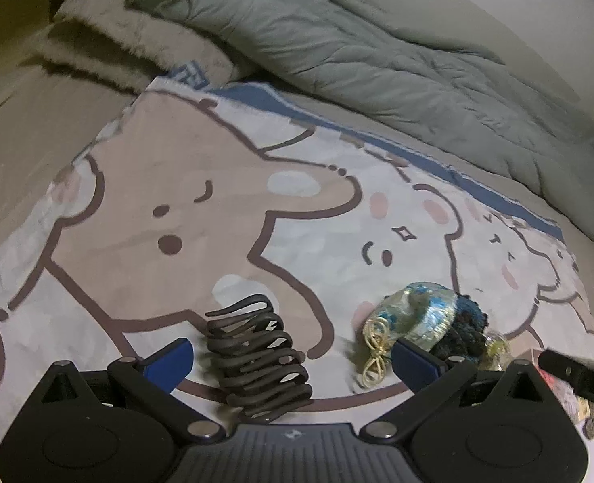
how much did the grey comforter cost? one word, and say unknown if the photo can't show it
unknown
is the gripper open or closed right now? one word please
open
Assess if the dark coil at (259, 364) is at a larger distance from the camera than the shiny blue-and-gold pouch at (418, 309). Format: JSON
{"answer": false}
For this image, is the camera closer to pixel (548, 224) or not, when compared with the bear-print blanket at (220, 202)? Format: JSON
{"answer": false}
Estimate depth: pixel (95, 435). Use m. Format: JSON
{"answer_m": 0.045}
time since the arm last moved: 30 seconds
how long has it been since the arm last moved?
30 seconds
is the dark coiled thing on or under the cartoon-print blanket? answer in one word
on
